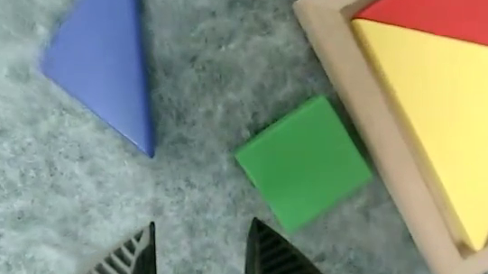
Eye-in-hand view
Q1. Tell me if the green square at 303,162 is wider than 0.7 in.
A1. Yes

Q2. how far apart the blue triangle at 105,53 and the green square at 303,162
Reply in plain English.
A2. It's about 2.9 in.

